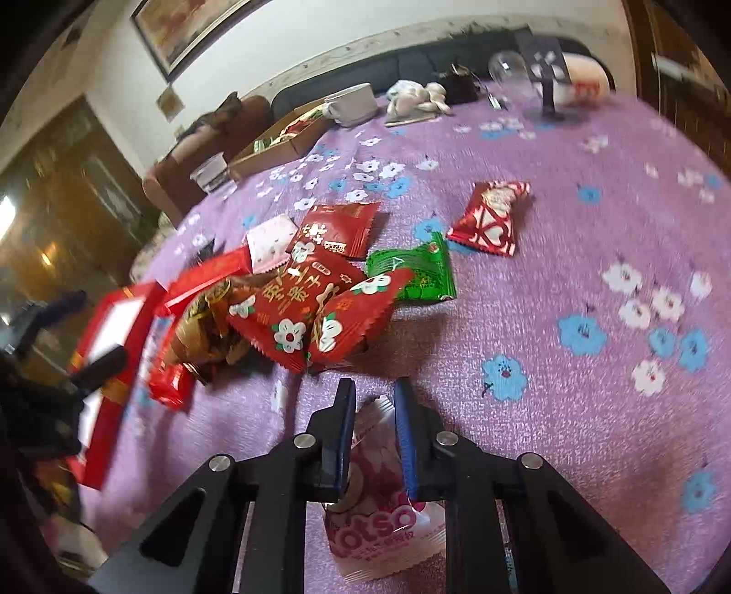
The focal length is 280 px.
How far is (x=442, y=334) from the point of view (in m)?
0.136

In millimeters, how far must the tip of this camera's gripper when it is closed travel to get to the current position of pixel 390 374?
12

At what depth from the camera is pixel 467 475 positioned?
0.201ft

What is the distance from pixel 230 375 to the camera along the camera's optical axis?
0.169 m

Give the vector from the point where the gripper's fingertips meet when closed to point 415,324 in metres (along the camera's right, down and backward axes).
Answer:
(0.020, -0.032, -0.017)

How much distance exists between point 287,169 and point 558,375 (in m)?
0.420

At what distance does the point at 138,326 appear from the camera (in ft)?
0.753

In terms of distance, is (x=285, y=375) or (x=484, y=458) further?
(x=285, y=375)

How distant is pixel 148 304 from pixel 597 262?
405mm

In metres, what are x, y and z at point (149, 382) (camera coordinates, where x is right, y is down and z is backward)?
(-0.184, 0.056, -0.173)

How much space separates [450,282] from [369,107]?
40.8 cm

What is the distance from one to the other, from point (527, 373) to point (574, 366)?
0.077ft

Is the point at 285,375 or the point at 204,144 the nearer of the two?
the point at 285,375

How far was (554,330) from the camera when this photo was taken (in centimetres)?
11.5

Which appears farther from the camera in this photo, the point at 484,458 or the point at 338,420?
the point at 338,420

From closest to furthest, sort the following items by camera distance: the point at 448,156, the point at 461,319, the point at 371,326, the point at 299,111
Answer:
the point at 371,326 < the point at 461,319 < the point at 448,156 < the point at 299,111

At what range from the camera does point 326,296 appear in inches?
5.91

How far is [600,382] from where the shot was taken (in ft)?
0.302

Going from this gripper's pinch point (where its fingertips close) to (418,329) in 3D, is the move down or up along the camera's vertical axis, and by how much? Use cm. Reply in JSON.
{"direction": "up", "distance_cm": 2.9}

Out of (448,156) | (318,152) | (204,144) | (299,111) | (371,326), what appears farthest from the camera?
(204,144)

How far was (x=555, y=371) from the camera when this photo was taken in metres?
0.105

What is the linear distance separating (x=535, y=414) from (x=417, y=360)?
0.061m

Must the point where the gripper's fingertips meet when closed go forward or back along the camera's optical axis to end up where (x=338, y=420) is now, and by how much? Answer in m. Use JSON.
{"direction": "back", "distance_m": 0.041}

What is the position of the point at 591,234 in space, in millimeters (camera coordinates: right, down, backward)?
(139, -51, -134)

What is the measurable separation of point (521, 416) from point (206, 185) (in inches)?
21.37

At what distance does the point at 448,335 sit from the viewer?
134mm

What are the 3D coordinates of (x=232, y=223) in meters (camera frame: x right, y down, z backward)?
(-0.182, -0.118, -0.318)
